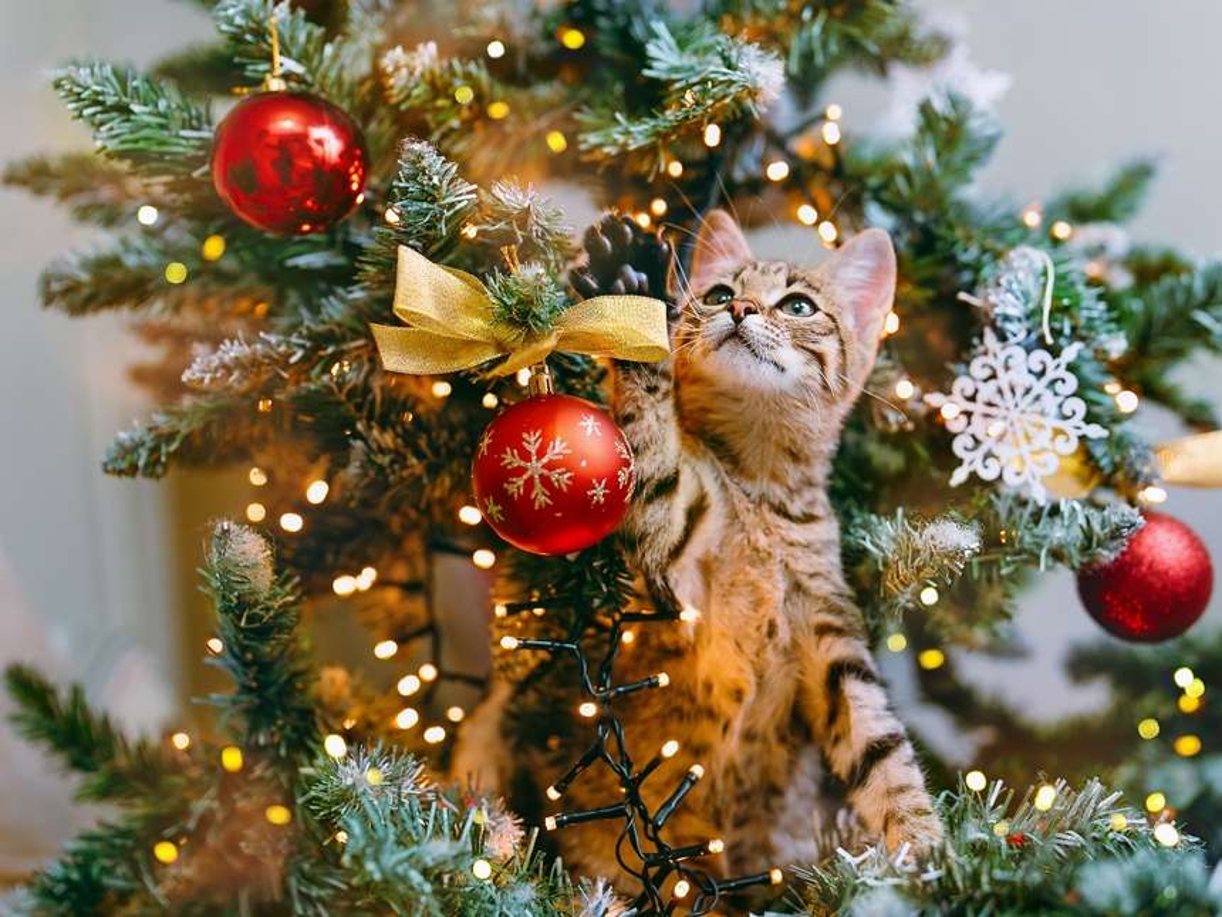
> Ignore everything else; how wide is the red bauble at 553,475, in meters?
0.058m
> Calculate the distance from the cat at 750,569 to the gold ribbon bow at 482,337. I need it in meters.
0.143m
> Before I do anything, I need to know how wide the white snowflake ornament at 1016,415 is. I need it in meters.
0.068m
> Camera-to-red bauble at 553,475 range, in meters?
0.475m
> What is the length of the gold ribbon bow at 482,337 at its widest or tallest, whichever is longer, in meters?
0.108m
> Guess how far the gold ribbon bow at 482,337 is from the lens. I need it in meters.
0.496m
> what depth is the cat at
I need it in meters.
0.543m
